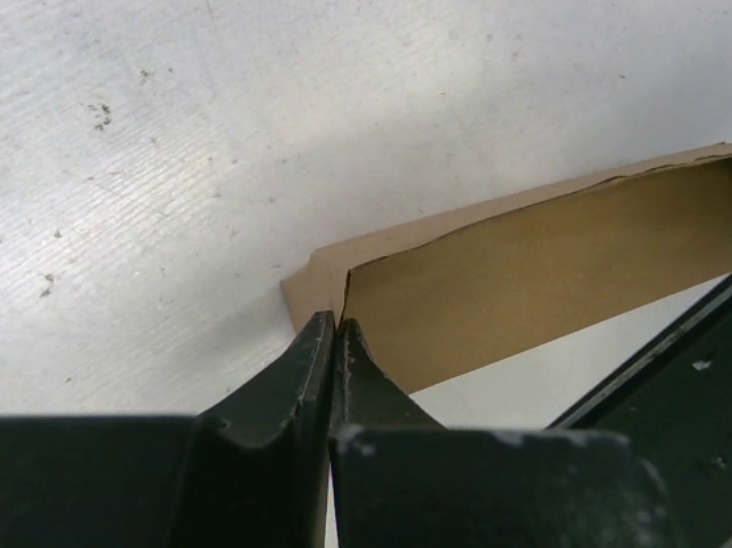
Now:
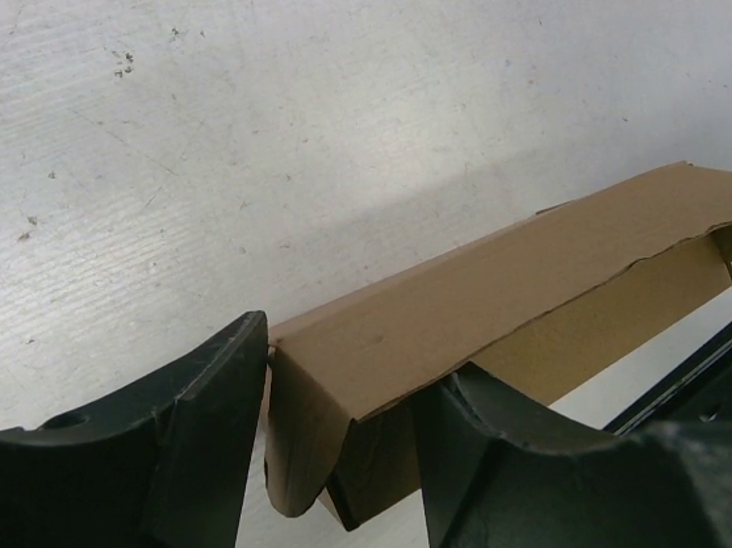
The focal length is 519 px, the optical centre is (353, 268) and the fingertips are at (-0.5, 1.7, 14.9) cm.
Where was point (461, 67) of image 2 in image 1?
[439, 53]
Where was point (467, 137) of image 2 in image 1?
[448, 127]
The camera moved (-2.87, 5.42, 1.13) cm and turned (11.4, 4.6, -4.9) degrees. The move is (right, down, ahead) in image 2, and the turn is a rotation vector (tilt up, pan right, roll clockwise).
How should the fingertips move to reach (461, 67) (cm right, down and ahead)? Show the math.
In image 1: (439, 53)
Lens distortion: small
Without the rotation = (439, 53) rotated by (-11.4, -4.6, 4.9) degrees = (405, 173)
Parallax in y = 173 - 67 = 106 px
Pixels from centre = 173 - 268 = -95 px
Depth = (focal length * move down - pixels from centre * move ahead) / parallax = (519 * 5.42 - (-95) * 1.13) / 106 = (2812.98 - (-107.35)) / 106 = 2920.33 / 106 = 27.6 cm
Right of the camera = (x - centre x) * depth / focal length = (461 - 353) * 27.6 / 519 = 5.7 cm
Down from the camera = (y - centre y) * depth / focal length = (67 - 268) * 27.6 / 519 = -10.7 cm
From the fingertips = (right, down, depth) - fingertips = (5.7, -10.7, 27.6) - (-0.5, 1.7, 14.9) = (6.2, -12.4, 12.7) cm
Between the fingers? no
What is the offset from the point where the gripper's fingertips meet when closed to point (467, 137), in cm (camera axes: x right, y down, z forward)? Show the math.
In image 1: (448, 127)
Lens distortion: small
Without the rotation = (448, 127) rotated by (-11.4, -4.6, 4.9) degrees = (410, 241)
Parallax in y = 241 - 137 = 104 px
Pixels from centre = 241 - 268 = -27 px
Depth = (focal length * move down - pixels from centre * move ahead) / parallax = (519 * 5.42 - (-27) * 1.13) / 104 = (2812.98 - (-30.51)) / 104 = 2843.49 / 104 = 27.3 cm
Right of the camera = (x - centre x) * depth / focal length = (467 - 353) * 27.3 / 519 = 6.0 cm
Down from the camera = (y - centre y) * depth / focal length = (137 - 268) * 27.3 / 519 = -6.9 cm
From the fingertips = (right, down, depth) - fingertips = (6.0, -6.9, 27.3) - (-0.5, 1.7, 14.9) = (6.5, -8.6, 12.4) cm
Between the fingers? no
